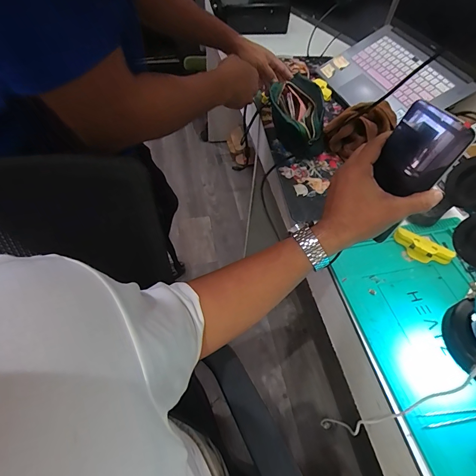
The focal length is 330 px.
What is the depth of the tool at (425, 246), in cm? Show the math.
Edge pixels: (394, 232), (455, 256)
True size across the line of sight ≈ 11.4 cm
Size in pixels = √((455 - 394)² + (256 - 232)²) = 66 px
Distance = focal length · true size / size in pixels = 330 · 11.4 / 66 = 57.0 cm
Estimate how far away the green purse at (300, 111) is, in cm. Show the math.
Edge pixels: (296, 73), (308, 159)
True size across the line of sight ≈ 19.1 cm
Size in pixels = √((308 - 296)² + (159 - 73)²) = 87 px
Distance = focal length · true size / size in pixels = 330 · 19.1 / 87 = 72.4 cm
